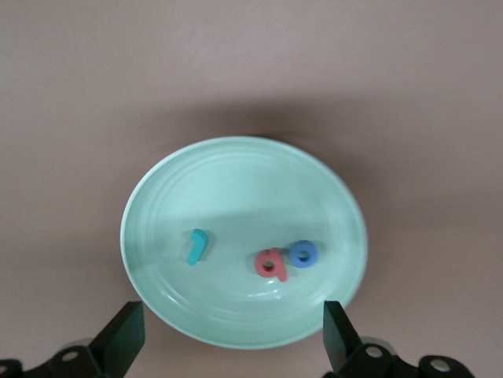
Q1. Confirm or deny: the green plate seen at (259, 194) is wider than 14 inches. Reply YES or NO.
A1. NO

